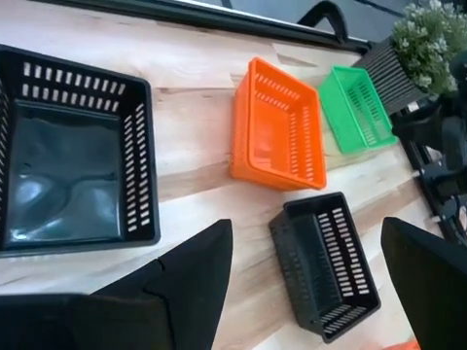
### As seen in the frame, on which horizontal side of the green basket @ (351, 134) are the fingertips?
left

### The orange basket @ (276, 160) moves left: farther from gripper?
yes

